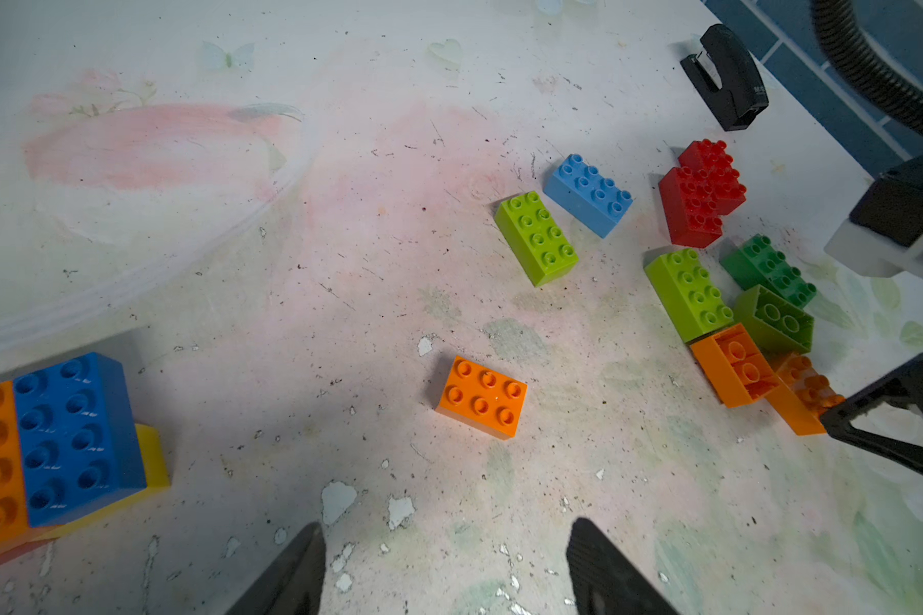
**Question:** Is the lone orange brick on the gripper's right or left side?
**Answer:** Right

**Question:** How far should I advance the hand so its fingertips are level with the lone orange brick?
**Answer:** About 10.1 centimetres

